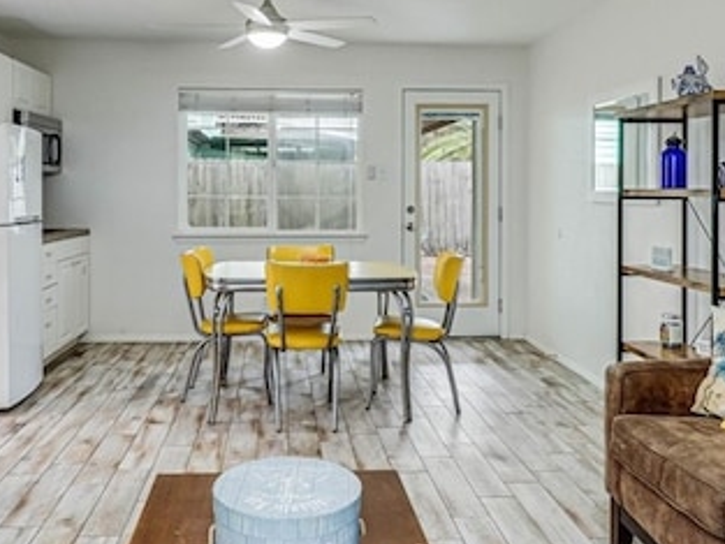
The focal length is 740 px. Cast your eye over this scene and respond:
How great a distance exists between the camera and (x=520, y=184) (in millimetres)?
6339

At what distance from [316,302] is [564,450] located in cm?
141

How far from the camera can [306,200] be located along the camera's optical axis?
6.24 m

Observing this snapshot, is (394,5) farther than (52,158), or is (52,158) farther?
(52,158)

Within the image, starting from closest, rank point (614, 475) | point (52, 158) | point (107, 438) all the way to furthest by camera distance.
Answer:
point (614, 475)
point (107, 438)
point (52, 158)

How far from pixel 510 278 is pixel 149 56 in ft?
11.6

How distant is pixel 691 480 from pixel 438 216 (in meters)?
4.40

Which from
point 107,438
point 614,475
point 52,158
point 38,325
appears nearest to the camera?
point 614,475

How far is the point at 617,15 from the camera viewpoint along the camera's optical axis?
4.60m

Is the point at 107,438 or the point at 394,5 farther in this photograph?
the point at 394,5

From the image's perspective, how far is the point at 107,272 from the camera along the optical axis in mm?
6024

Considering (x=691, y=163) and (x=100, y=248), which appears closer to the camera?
(x=691, y=163)

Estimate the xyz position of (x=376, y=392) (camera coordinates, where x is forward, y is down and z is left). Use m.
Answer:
(4.65, 0.72, -0.07)

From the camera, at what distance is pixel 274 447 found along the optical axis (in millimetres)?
3711

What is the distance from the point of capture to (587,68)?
5.08 meters

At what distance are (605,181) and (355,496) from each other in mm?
3794

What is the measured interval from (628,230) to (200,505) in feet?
11.4

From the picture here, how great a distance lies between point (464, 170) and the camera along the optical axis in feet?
21.2

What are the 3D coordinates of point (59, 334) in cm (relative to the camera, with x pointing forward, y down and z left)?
(520, 43, 216)

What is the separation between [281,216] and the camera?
6.23 metres

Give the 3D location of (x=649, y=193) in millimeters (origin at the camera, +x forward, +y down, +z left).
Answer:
(3640, -391, -1374)

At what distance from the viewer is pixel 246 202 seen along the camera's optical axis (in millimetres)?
6184

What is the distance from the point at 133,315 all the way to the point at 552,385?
3319 mm
